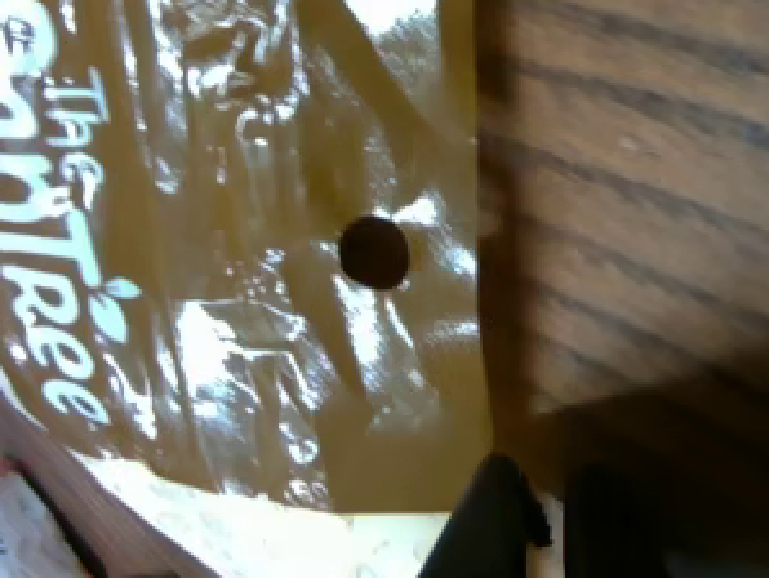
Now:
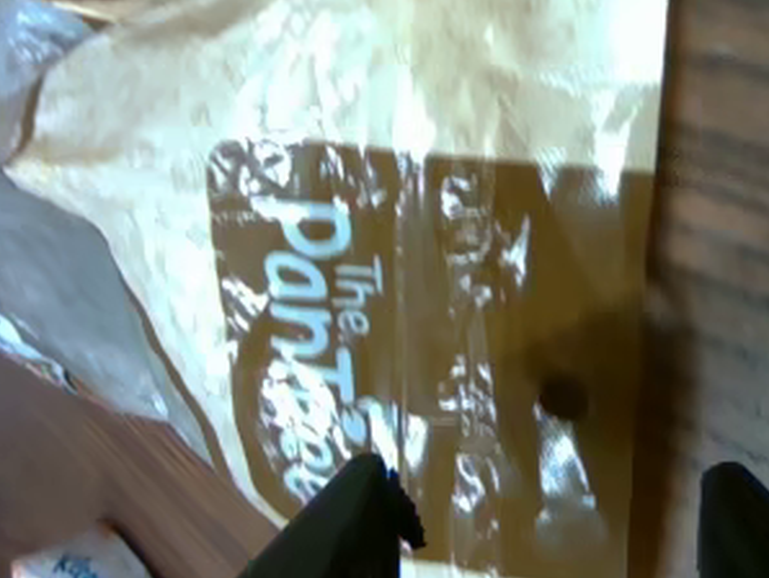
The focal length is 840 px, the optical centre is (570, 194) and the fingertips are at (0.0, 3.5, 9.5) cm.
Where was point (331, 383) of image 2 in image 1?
[67, 259]
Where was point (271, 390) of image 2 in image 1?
[1, 278]
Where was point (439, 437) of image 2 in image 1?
[220, 327]
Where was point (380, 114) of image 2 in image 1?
out of view
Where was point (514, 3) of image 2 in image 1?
out of view
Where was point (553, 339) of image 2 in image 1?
[352, 171]
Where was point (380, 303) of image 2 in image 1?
[111, 138]
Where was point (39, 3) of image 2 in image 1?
out of view
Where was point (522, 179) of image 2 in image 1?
out of view
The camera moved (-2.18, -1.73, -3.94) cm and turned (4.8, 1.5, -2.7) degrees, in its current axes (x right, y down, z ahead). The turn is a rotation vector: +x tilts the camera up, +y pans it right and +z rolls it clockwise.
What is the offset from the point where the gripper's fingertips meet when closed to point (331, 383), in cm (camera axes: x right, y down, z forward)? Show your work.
Match in image 1: (67, 259)
Lens distortion: small
With the camera's turn undone = (67, 259) rotated by (-4.8, -1.5, 2.7) degrees = (28, 307)
Shift in x = 28 - 331 = -303 px
Pixels from centre = 28 - 570 = -542 px
Depth = (focal length * move right - pixels from centre * move ahead) / shift = (840 * (-2.18) - (-542) * (-3.94)) / (-303) = (-1831.2 - 2135.48) / (-303) = -3966.68 / (-303) = 13.1 cm
Right of the camera = (x - centre x) * depth / focal length = (331 - 570) * 13.1 / 840 = -3.7 cm
Down from the camera = (y - centre y) * depth / focal length = (383 - 194) * 13.1 / 840 = 2.9 cm
From the fingertips = (right, down, depth) - fingertips = (-3.7, 2.9, 13.1) - (0.0, 3.5, 9.5) = (-3.7, -0.6, 3.6) cm
Would closing now pinch that exact spot? no
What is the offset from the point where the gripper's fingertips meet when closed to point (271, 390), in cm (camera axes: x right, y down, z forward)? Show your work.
Match in image 1: (1, 278)
Lens distortion: small
With the camera's turn undone = (1, 278) rotated by (-4.8, -1.5, 2.7) degrees = (-43, 324)
Shift in x = -43 - 271 = -314 px
Pixels from centre = -43 - 570 = -613 px
Depth = (focal length * move right - pixels from centre * move ahead) / shift = (840 * (-2.18) - (-613) * (-3.94)) / (-314) = (-1831.2 - 2415.22) / (-314) = -4246.42 / (-314) = 13.5 cm
Right of the camera = (x - centre x) * depth / focal length = (271 - 570) * 13.5 / 840 = -4.8 cm
Down from the camera = (y - centre y) * depth / focal length = (390 - 194) * 13.5 / 840 = 3.1 cm
From the fingertips = (right, down, depth) - fingertips = (-4.8, 3.1, 13.5) - (0.0, 3.5, 9.5) = (-4.8, -0.4, 4.0) cm
Would closing now pinch that exact spot? no
